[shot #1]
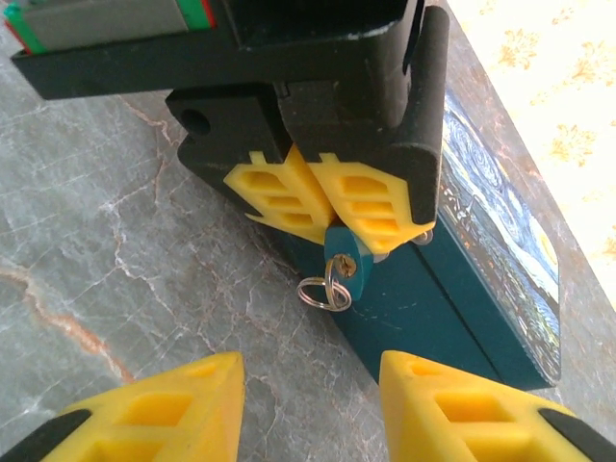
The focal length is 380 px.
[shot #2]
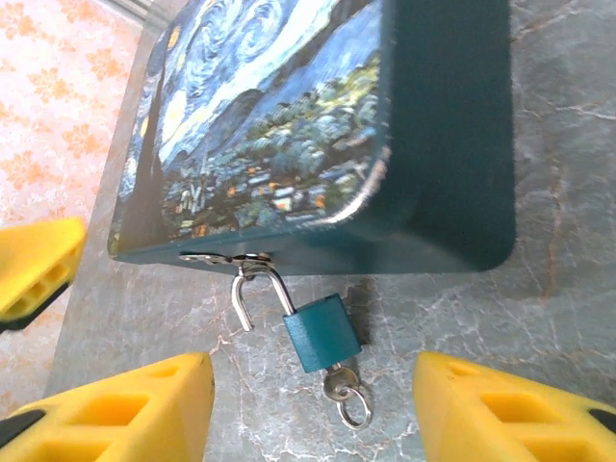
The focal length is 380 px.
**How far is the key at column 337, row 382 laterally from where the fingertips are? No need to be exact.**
right by 1 centimeter

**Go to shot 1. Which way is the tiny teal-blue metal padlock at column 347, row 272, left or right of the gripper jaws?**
right

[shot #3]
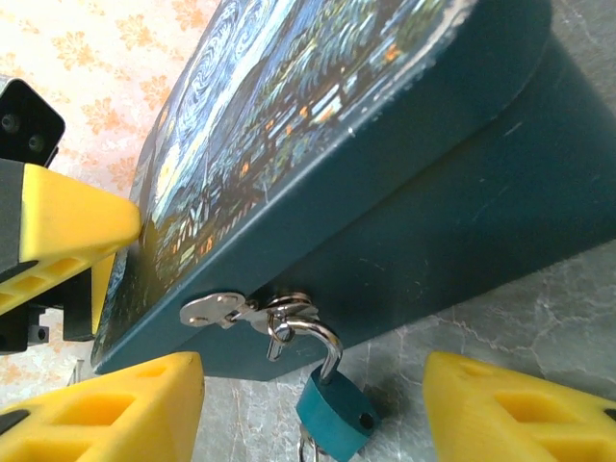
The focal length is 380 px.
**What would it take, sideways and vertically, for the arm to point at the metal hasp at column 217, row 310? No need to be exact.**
left by 2 centimeters, then up by 1 centimeter

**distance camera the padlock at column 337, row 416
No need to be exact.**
roughly 11 centimeters

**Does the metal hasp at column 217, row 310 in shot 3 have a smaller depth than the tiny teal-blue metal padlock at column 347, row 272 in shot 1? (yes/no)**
yes

